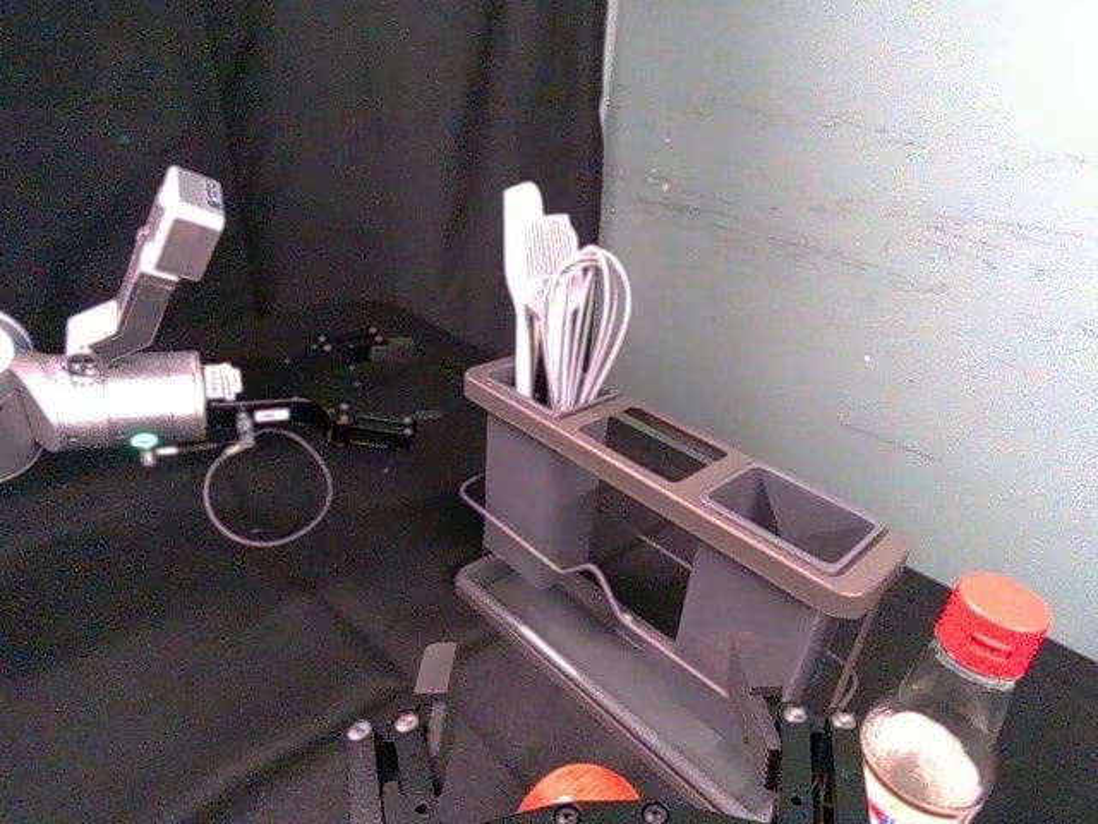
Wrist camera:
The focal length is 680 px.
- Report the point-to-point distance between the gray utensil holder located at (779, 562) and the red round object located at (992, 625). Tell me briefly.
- Straight line: 7.0 cm.
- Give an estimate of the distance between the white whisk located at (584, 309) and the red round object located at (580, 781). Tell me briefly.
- Best guess: 23.2 cm.
